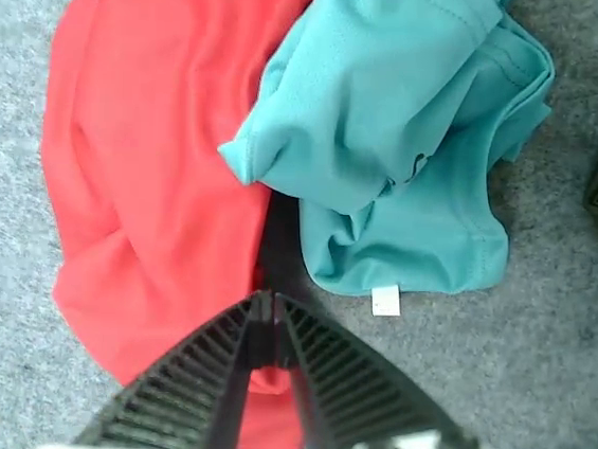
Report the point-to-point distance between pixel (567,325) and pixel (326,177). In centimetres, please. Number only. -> 16.8
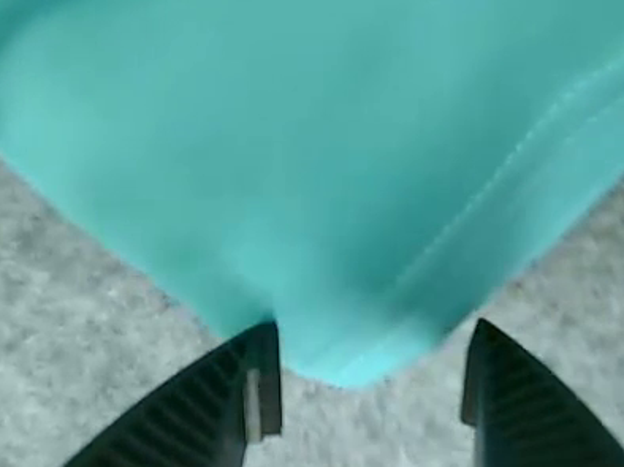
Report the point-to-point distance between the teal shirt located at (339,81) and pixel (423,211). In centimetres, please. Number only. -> 2.7
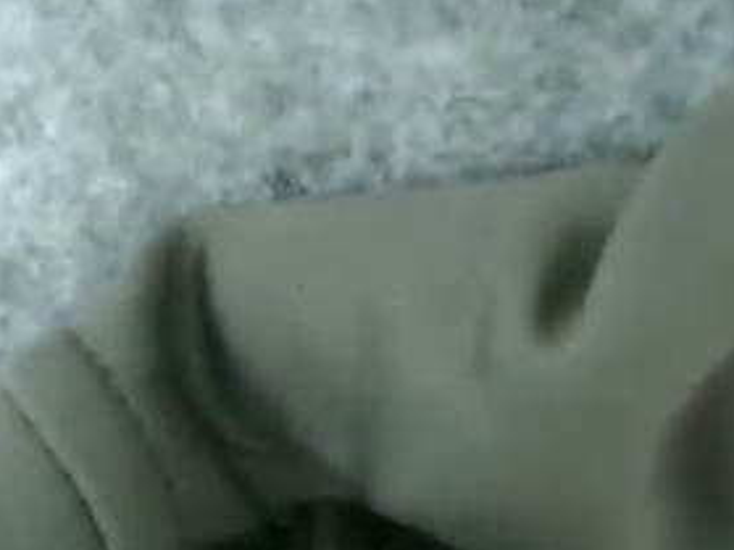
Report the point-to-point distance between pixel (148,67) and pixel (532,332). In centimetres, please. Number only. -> 4.1
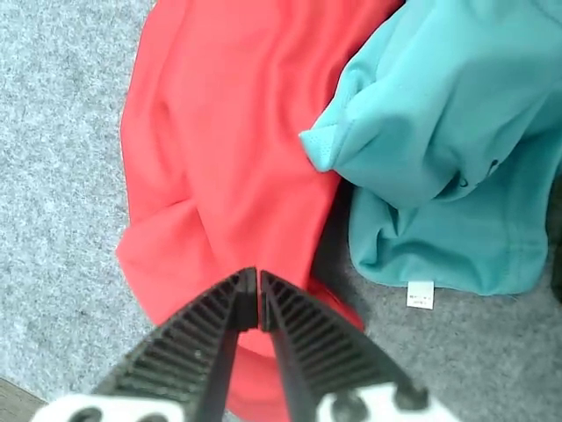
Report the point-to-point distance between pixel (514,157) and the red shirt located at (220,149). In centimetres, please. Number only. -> 13.6
